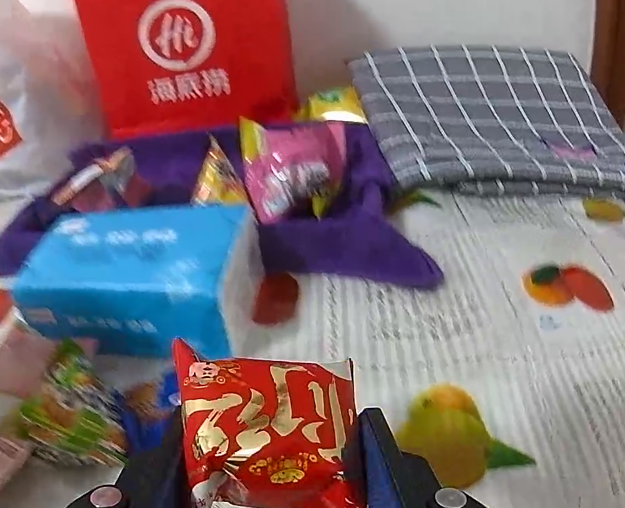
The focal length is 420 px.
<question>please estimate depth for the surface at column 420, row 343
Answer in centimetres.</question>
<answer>24</answer>
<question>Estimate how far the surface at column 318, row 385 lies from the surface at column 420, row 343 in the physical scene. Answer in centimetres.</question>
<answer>16</answer>
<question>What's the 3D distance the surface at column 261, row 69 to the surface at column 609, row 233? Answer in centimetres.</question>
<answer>39</answer>
